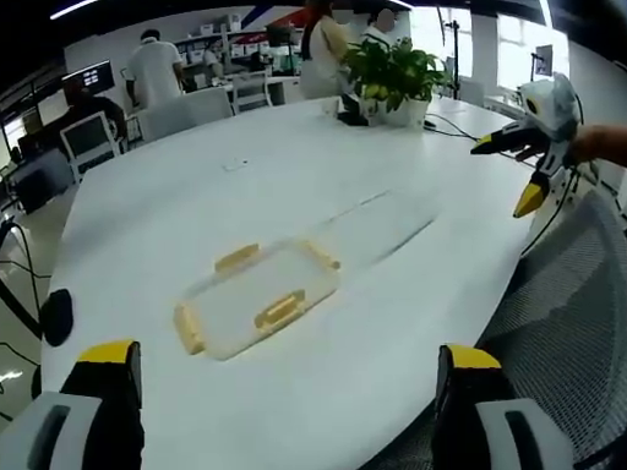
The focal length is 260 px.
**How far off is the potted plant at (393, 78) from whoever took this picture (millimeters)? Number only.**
718

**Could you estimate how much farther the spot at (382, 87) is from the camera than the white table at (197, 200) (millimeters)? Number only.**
245

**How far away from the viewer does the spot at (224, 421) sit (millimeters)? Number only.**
175

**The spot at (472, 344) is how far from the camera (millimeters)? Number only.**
223

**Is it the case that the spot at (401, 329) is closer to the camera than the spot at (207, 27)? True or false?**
True.

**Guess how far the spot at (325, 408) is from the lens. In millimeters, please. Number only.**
189

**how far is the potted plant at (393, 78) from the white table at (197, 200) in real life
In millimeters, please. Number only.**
715

